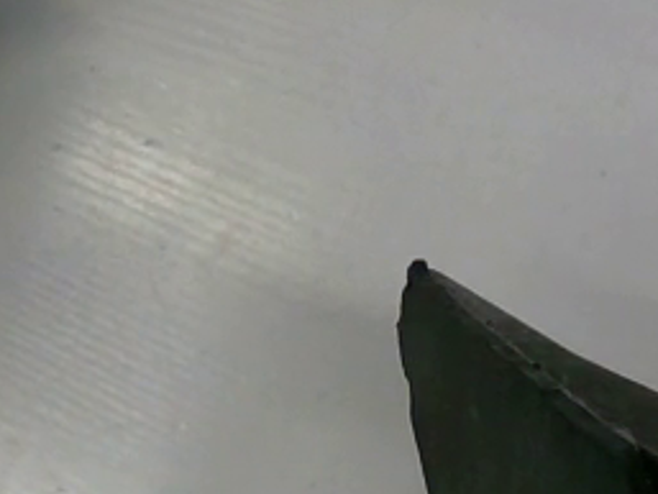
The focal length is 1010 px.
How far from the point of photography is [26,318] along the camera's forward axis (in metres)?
0.302

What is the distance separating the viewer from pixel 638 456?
8.6cm

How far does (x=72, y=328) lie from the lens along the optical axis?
0.991 ft

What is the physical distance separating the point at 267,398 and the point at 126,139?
0.091 m

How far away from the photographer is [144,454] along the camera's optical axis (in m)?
0.296

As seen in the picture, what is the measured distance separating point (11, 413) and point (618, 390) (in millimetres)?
232

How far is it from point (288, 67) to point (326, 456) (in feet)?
0.390

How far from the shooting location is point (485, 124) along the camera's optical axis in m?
0.315

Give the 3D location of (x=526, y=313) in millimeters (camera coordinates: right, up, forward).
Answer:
(55, -19, 305)

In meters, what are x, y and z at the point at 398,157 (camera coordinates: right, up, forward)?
(0.020, 0.028, 0.313)

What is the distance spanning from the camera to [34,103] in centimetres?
31.4

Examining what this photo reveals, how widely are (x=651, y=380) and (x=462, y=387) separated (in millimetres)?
193

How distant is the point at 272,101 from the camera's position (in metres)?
0.316

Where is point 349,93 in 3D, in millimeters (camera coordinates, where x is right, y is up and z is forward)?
(6, 48, 316)

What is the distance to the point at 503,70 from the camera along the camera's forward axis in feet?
1.043

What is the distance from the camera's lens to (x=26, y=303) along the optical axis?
30.3 centimetres

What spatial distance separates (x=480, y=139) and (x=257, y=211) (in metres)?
0.071

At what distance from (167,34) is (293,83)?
44 millimetres
